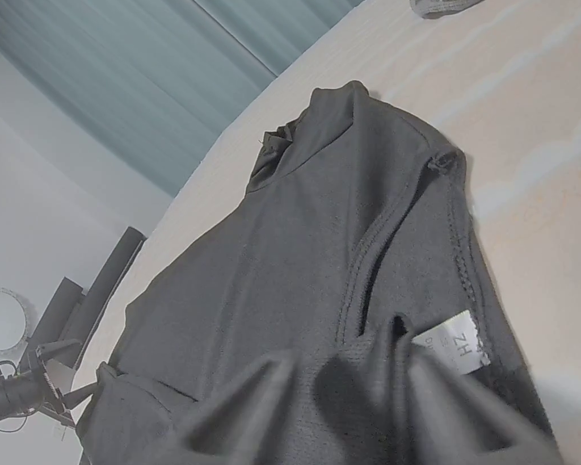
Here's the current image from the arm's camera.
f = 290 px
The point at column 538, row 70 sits ten centimetres from the camera.
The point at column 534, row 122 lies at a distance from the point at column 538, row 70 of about four centimetres.
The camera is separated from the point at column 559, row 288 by six centimetres.
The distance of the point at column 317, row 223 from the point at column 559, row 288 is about fourteen centimetres.
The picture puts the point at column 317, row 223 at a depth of nineteen centimetres.
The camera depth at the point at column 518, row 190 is nine centimetres.
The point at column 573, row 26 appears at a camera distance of nine centimetres.
